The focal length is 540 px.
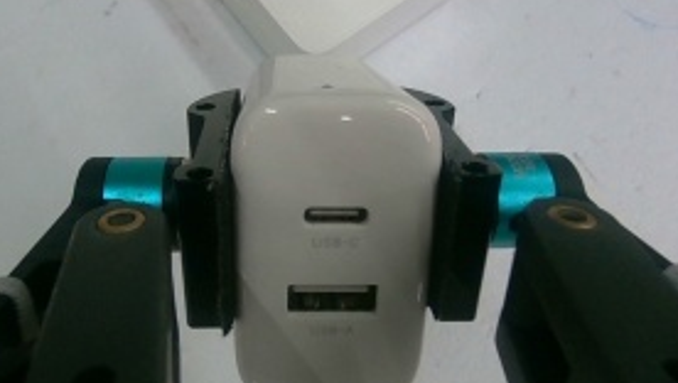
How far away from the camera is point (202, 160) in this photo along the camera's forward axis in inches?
3.40

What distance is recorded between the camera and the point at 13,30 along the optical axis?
0.190 meters

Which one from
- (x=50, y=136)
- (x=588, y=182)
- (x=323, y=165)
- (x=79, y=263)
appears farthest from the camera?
(x=588, y=182)

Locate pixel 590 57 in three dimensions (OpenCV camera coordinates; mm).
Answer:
(103, -56, 231)

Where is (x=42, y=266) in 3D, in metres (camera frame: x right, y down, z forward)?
(-0.043, 0.011, 0.073)

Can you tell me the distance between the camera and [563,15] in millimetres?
234

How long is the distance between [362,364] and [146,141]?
12.9 cm

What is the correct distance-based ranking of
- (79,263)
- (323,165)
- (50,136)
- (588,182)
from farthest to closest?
(588,182)
(50,136)
(323,165)
(79,263)

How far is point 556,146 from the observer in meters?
0.219

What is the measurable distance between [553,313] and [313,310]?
0.130ft

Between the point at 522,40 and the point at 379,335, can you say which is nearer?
the point at 379,335

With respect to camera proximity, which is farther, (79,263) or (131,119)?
(131,119)

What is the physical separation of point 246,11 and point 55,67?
7.7 centimetres

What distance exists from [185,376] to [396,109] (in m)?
0.133

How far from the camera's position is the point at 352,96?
84mm

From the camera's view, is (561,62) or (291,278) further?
(561,62)

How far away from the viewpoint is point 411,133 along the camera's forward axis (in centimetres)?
8.5

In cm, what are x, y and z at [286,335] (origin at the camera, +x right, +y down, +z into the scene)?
(-1.0, 2.5, 9.5)

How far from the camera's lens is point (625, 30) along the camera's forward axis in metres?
0.237

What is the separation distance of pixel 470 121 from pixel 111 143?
0.450ft

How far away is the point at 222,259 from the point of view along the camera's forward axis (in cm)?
8.7

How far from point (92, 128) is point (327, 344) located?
13.7cm

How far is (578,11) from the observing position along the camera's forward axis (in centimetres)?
23.6
